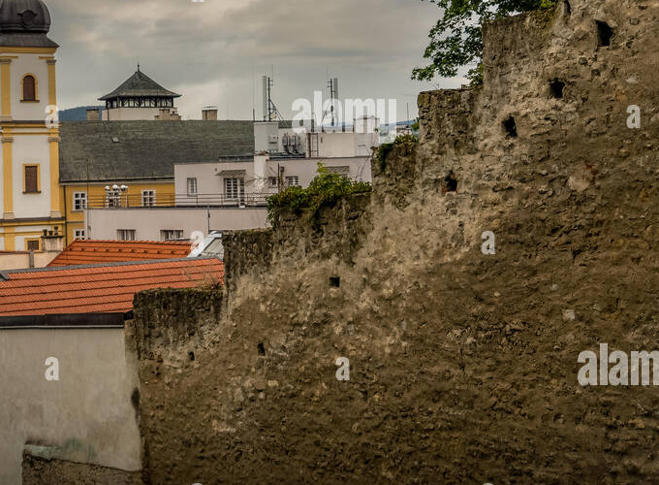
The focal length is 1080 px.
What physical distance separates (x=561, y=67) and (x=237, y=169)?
44.2m

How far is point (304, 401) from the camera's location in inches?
477

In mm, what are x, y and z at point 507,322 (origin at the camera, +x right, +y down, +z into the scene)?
(1700, 760, 10398)

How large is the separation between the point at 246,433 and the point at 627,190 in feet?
17.8

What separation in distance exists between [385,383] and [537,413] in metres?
1.81

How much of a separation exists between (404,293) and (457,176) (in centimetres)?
137

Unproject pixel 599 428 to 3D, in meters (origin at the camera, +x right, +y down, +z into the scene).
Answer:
(2.42, 1.66, 9.81)

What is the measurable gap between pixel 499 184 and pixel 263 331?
3487mm

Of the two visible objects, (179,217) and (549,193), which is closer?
(549,193)

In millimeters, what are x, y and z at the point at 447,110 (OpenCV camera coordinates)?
(1182, -1326, 10776)

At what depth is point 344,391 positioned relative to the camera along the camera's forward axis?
11.7 meters

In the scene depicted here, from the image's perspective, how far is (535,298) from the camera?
10213 millimetres

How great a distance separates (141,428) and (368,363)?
3715 millimetres

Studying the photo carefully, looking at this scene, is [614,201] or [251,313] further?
[251,313]

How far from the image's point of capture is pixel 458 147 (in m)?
10.7

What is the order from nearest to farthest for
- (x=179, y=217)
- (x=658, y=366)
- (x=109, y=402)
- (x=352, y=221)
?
1. (x=658, y=366)
2. (x=352, y=221)
3. (x=109, y=402)
4. (x=179, y=217)

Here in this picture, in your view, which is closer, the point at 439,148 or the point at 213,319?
the point at 439,148

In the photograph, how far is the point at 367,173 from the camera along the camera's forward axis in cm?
4773

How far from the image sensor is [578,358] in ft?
32.5

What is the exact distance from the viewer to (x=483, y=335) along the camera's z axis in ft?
34.7

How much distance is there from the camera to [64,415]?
14.5 metres

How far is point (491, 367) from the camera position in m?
10.5

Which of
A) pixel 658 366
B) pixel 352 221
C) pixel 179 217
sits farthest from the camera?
pixel 179 217
